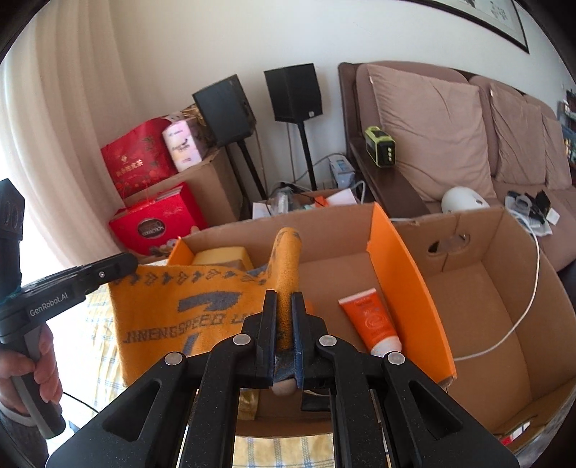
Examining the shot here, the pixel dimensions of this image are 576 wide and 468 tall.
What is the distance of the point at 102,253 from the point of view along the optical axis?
0.529 m

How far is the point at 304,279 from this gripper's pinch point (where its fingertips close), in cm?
20.3

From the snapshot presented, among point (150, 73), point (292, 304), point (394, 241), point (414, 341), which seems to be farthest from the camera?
point (150, 73)

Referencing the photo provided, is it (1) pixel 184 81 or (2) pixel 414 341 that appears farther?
(1) pixel 184 81

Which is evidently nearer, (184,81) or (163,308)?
(163,308)

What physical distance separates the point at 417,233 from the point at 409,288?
5.13 inches

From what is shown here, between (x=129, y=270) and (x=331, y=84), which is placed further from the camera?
(x=331, y=84)

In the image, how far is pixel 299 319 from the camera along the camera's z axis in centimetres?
9.4

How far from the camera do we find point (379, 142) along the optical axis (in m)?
0.525

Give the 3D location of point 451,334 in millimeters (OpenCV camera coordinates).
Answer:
(273, 153, 258)

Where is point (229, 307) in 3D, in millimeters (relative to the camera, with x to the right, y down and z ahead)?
(-44, 57, 174)

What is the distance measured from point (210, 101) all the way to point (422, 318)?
75.6 centimetres

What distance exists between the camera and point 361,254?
1.106 feet

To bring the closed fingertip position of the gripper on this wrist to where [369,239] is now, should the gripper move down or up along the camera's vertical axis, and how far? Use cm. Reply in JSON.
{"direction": "up", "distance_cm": 3.6}

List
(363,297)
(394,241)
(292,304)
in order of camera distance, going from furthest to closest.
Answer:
(363,297) > (394,241) > (292,304)

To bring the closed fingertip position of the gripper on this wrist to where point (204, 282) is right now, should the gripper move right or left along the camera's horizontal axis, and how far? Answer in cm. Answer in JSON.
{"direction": "left", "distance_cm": 7.2}

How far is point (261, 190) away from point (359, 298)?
2.412 ft

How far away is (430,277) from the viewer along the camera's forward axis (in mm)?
347

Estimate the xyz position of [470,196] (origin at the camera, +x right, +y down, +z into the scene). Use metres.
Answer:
(0.579, -0.131, 0.492)

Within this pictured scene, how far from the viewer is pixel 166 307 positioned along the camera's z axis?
0.170 metres

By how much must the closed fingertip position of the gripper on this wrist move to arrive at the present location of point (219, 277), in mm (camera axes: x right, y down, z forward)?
(-59, -1, 69)

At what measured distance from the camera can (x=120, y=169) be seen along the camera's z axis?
57.6 cm

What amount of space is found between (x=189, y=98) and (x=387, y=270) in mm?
1022

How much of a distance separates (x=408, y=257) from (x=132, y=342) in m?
0.268

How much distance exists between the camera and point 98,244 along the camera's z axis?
1.676ft

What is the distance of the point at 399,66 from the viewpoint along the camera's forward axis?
1.908 feet

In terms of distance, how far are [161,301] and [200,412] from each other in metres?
0.155
